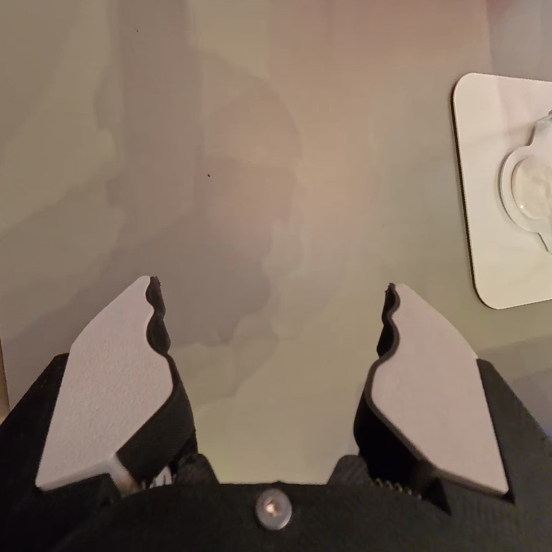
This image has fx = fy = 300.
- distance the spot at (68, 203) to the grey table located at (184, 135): 8.9 cm
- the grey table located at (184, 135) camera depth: 22.1 cm
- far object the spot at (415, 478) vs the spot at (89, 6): the spot at (89, 6)
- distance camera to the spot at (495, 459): 5.8 cm
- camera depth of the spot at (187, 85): 22.5 cm
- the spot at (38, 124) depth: 19.3 cm
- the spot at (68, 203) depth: 19.3 cm
